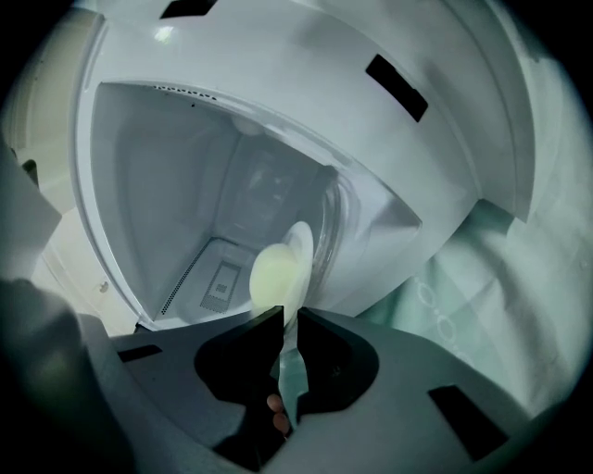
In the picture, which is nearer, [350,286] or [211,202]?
[350,286]

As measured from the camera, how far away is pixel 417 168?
0.134ft

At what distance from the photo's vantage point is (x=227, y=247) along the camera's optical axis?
356 millimetres

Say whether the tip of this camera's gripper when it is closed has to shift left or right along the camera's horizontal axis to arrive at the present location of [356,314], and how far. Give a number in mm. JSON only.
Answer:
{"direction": "right", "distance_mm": 59}

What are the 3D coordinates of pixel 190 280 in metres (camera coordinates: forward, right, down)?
(0.239, -0.210, 0.085)

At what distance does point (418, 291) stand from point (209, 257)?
1.234 ft

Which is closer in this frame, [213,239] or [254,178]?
[254,178]

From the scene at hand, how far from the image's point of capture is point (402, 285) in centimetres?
9.1

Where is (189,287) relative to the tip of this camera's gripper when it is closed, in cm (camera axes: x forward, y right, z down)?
(12.3, -19.9, 4.4)

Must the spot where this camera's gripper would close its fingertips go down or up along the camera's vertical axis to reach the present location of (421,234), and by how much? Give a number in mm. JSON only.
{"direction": "up", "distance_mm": 55}

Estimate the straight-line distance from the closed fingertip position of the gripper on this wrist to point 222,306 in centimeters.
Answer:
22.3

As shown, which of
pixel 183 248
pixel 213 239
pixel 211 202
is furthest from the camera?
pixel 213 239

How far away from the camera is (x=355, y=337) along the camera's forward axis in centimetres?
5.9

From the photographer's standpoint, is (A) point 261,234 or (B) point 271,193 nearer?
(B) point 271,193

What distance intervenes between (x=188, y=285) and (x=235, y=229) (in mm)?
180

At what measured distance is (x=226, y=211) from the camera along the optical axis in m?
0.325

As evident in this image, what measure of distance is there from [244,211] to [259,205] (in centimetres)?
4.3

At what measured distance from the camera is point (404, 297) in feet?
0.282

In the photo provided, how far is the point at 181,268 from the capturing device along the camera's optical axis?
22.5 cm

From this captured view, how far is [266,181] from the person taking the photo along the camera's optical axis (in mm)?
290

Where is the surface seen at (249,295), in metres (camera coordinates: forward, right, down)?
(0.290, -0.099, 0.128)

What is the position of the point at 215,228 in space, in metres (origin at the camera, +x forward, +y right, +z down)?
(0.340, -0.207, -0.025)

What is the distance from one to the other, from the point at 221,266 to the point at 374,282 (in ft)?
1.118

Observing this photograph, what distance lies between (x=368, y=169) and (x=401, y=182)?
0.052 ft

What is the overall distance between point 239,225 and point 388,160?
356mm

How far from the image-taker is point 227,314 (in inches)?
9.70

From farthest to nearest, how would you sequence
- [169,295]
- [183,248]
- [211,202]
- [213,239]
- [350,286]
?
1. [213,239]
2. [211,202]
3. [183,248]
4. [169,295]
5. [350,286]
